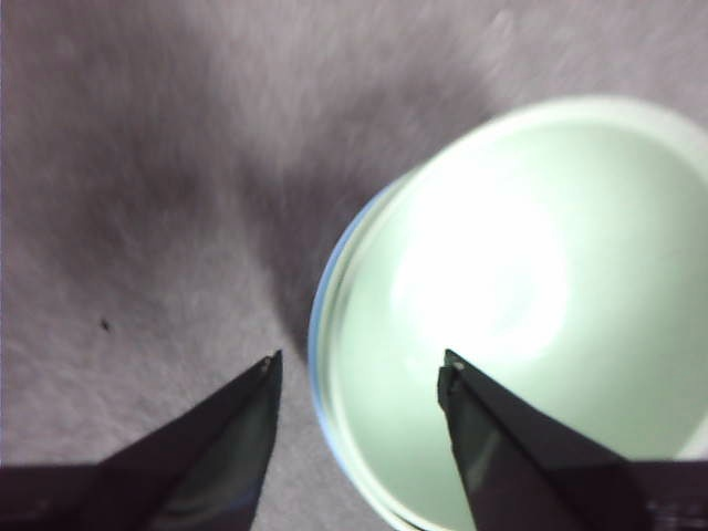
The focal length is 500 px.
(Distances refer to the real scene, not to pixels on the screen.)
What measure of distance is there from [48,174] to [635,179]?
22.3 centimetres

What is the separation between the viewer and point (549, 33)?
271 millimetres

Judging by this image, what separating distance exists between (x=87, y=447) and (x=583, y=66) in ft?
0.981

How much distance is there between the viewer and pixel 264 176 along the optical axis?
22.1 cm

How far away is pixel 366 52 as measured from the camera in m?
0.240

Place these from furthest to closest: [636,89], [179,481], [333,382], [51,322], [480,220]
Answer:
[636,89], [480,220], [51,322], [333,382], [179,481]

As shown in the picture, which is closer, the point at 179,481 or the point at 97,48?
the point at 179,481

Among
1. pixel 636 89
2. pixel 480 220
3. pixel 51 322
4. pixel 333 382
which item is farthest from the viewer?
pixel 636 89

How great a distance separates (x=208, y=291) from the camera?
0.210 metres

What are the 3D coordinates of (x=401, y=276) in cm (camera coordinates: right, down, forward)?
(1.7, 0.4, 22.3)

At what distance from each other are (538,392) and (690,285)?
2.87 inches

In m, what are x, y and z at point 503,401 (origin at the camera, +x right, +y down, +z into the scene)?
(0.028, 0.027, 0.101)

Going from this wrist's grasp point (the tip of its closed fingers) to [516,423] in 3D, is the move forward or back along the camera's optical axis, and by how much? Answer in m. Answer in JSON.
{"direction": "back", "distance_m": 0.041}

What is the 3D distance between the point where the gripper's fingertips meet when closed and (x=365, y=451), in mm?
55

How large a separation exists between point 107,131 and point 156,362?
0.095 meters

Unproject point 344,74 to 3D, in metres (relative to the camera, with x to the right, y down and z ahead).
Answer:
(-0.008, -0.090, 0.236)

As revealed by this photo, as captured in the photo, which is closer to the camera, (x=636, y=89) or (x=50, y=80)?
(x=50, y=80)

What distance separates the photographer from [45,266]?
19.2cm

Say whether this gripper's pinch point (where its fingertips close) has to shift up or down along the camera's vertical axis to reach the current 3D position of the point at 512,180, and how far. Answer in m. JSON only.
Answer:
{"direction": "up", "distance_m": 0.061}

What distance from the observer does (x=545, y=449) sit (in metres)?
0.083

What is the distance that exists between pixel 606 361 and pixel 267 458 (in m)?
0.152

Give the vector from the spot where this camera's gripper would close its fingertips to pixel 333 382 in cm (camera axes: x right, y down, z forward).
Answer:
(-0.9, 1.1, 3.1)

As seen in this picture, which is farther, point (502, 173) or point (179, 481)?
point (502, 173)

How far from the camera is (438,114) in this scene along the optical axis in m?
0.249

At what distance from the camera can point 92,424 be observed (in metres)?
0.194

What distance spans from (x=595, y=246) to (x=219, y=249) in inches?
6.16

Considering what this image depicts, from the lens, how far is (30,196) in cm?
19.3
